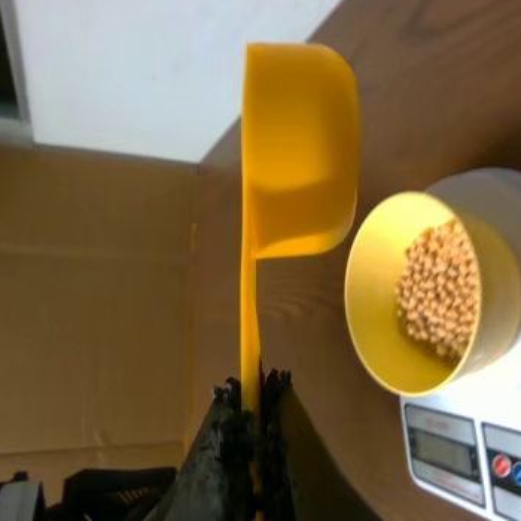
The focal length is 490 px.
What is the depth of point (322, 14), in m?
0.569
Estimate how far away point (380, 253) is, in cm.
33.5
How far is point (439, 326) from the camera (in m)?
0.306
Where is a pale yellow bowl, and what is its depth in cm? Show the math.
Pixel: (401, 363)
Edge pixels: (382, 201), (471, 373)
Apparent size = √((471 − 382)² + (373 − 201)²) = 194 px
Real size ≈ 11.5 cm
Distance from the camera = focal length × real size / apparent size = 490 × 11.5 / 194 = 29.0 cm
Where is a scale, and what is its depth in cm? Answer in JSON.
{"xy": [512, 436], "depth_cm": 28.1}
